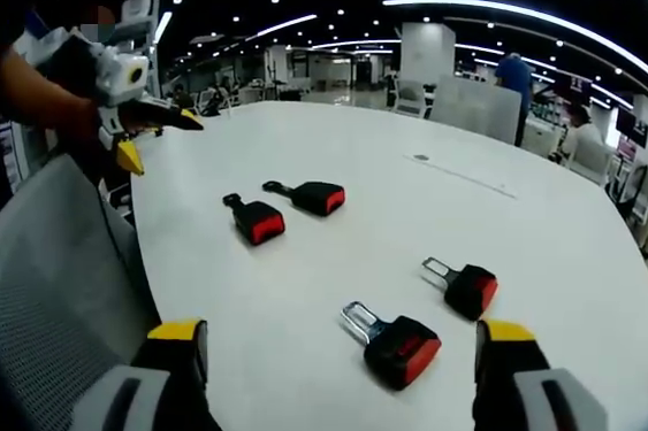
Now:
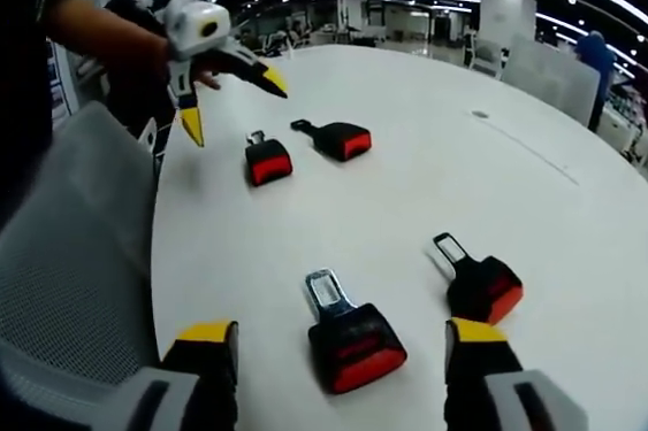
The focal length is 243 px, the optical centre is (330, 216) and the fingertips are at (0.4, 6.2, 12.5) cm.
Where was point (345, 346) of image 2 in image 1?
[401, 347]
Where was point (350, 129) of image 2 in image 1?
[325, 187]
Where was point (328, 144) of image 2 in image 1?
[310, 202]
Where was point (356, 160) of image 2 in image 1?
[335, 213]
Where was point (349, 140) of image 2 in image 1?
[329, 197]
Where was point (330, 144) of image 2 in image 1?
[312, 202]
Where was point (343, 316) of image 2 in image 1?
[387, 330]
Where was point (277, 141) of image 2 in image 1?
[264, 203]
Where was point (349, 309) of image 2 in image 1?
[385, 325]
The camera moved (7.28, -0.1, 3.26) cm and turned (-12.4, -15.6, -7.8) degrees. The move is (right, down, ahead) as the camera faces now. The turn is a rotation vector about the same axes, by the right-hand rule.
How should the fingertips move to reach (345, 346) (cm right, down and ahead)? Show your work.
In image 1: (401, 347)
Lens distortion: significant, but it mostly cancels in the depth
Corrected for the turn = (401, 347) rotated by (12.4, 15.6, 7.8) degrees = (453, 308)
Disparity in x = 453 - 345 = 108 px
Pixels from centre = 453 - 330 = 123 px
Depth = (focal length * move right - pixels from centre * move ahead) / disparity = (243 * 7.28 - 123 * 3.26) / 108 = (1769.04 - 400.98) / 108 = 1368.06 / 108 = 12.7 cm
Right of the camera ~ 0.9 cm
Down from the camera ~ 7.6 cm
From the fingertips = (right, down, depth) - fingertips = (0.9, 7.6, 12.7) - (0.4, 6.2, 12.5) = (0.5, 1.4, 0.2) cm
Would the fingertips close on that exact spot? maybe
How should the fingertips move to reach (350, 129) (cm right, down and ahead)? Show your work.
In image 1: (325, 187)
Lens distortion: small
Corrected for the turn = (325, 187) rotated by (12.4, 15.6, 7.8) degrees = (402, 133)
Disparity in x = 402 - 350 = 52 px
Pixels from centre = 402 - 330 = 72 px
Depth = (focal length * move right - pixels from centre * move ahead) / disparity = (243 * 7.28 - 72 * 3.26) / 52 = (1769.04 - 234.72) / 52 = 1534.32 / 52 = 29.5 cm
Right of the camera ~ 2.6 cm
Down from the camera ~ -11.2 cm
From the fingertips = (right, down, depth) - fingertips = (2.6, -11.2, 29.5) - (0.4, 6.2, 12.5) = (2.2, -17.4, 17.0) cm
Would the fingertips close on that exact spot? no
